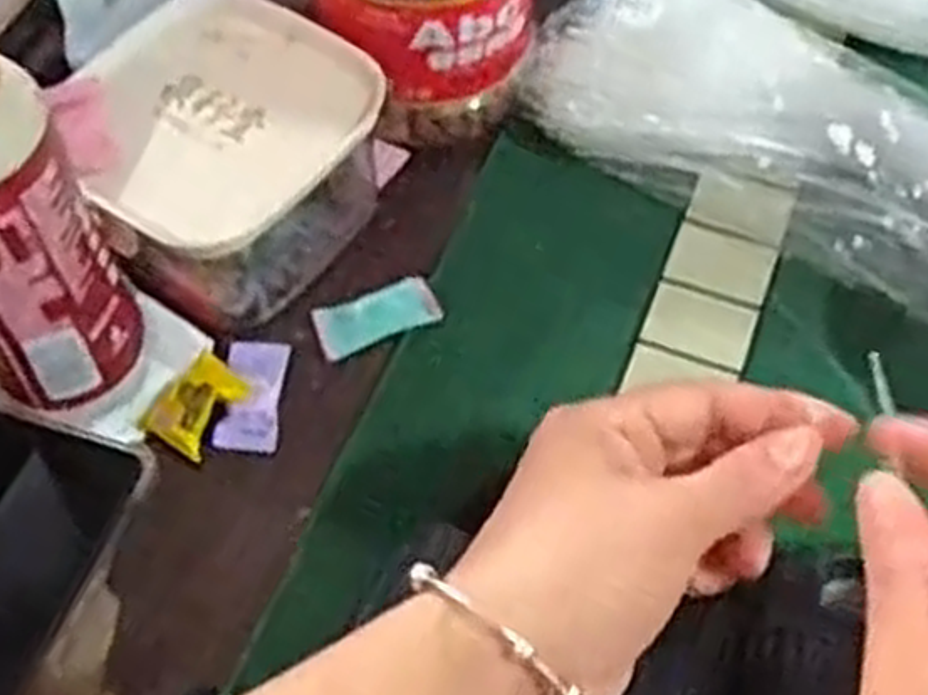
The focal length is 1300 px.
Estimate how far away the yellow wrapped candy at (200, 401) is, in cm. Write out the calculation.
Edge pixels: (226, 363), (164, 446)
True size ≈ 3.7 cm
Size in the image = √((226 − 164)² + (446 − 363)²) = 104 px
Depth = focal length × true size / size in the image = 1300 × 3.7 / 104 = 46.2 cm
